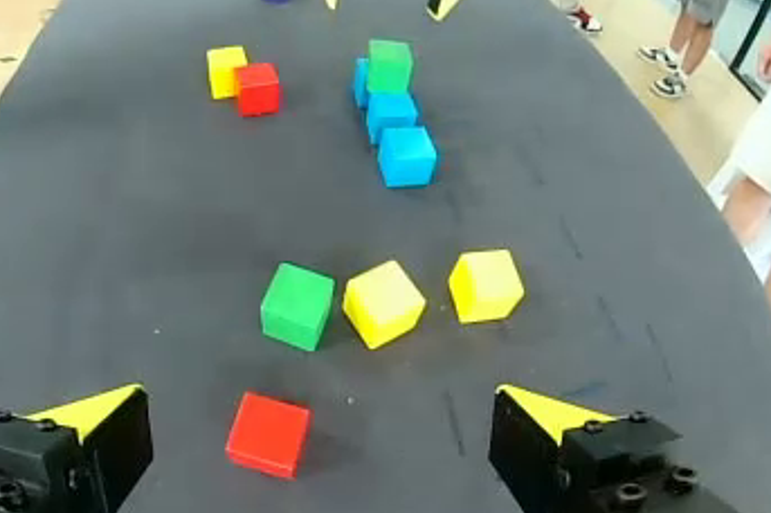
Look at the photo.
The green cube at <295, 304>: how wide, in m? Number only.
Answer: 0.032
closest to cam between the green cube at <295, 304> and the blue cube at <405, 147>?
Answer: green cube
How far does the yellow cube at <486, 286> lie from the point of view of this shot, in m? Number only.
Answer: 0.248
Estimate how far the yellow cube at <486, 286> lies from the small red cube at <270, 428> in the physical scene. Report lengths in m. Number only.
Answer: 0.135
